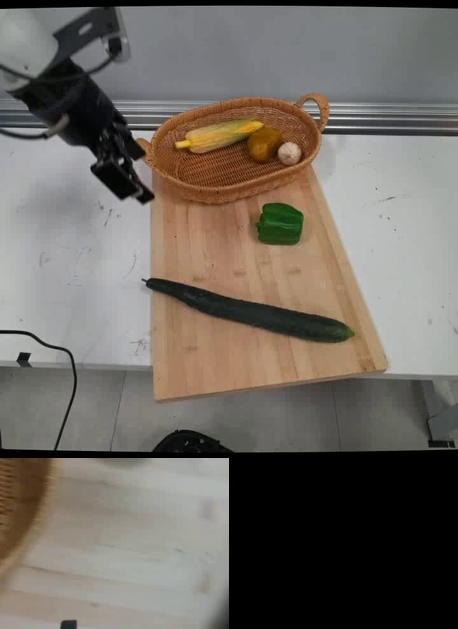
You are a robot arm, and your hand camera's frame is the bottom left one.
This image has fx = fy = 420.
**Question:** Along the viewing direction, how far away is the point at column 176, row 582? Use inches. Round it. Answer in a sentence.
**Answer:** The distance from the camera to the point at column 176, row 582 is 16 in.

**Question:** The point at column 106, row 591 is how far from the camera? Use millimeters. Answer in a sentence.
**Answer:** In camera coordinates, the point at column 106, row 591 has a depth of 396 mm.

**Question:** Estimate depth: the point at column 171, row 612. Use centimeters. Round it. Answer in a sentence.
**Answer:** From the viewpoint of this photo, the point at column 171, row 612 is 39 cm away.

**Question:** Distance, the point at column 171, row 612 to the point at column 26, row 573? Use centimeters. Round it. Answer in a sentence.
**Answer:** The actual distance between the point at column 171, row 612 and the point at column 26, row 573 is close to 14 cm.

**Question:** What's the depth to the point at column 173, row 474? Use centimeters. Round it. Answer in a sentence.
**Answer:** The point at column 173, row 474 is at a depth of 42 cm.

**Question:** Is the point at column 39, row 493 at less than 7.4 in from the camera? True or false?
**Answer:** False

